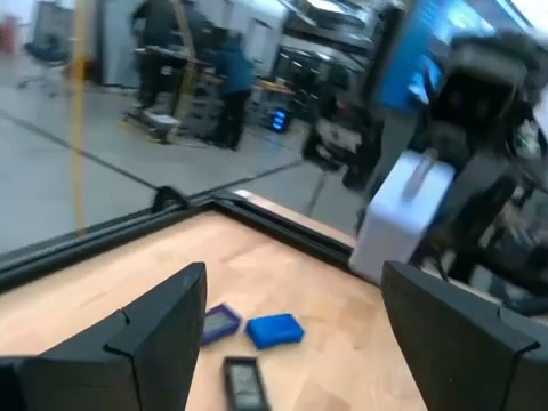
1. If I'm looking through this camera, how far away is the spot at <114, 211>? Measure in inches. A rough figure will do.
Roughly 96 in.
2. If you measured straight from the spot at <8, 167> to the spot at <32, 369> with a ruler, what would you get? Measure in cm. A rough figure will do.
Somewhere around 313 cm.
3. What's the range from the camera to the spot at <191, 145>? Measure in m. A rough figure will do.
Looks like 4.53 m.
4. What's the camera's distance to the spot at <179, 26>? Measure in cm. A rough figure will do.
Roughly 404 cm.
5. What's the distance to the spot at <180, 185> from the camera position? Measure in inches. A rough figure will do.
Estimated at 126 in.
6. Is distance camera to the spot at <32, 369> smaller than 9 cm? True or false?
True
